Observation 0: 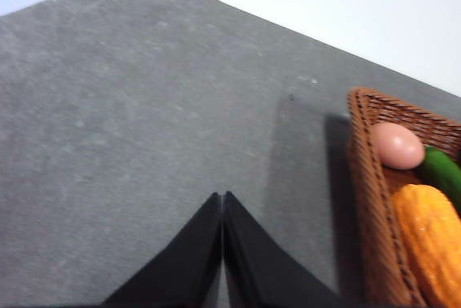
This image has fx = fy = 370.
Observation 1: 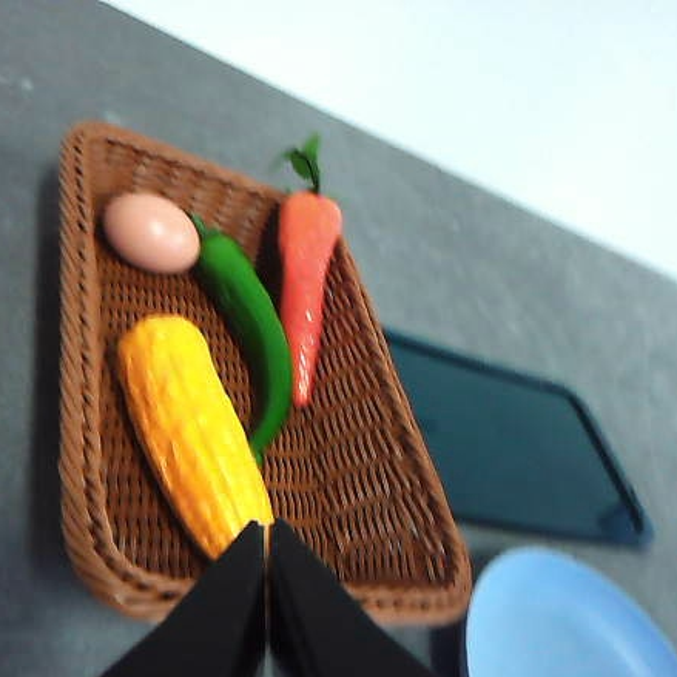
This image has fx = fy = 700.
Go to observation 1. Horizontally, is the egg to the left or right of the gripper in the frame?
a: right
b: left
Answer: b
